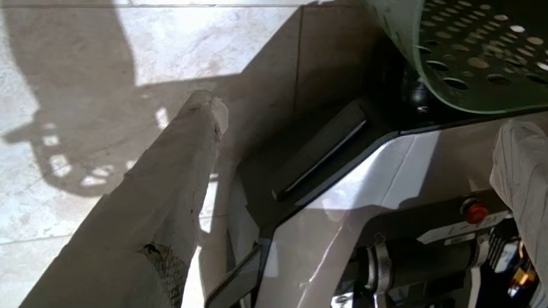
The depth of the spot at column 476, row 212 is 487 mm.
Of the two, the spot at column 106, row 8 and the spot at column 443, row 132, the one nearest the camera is the spot at column 443, row 132.
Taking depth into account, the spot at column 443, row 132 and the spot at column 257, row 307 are 287 mm apart.
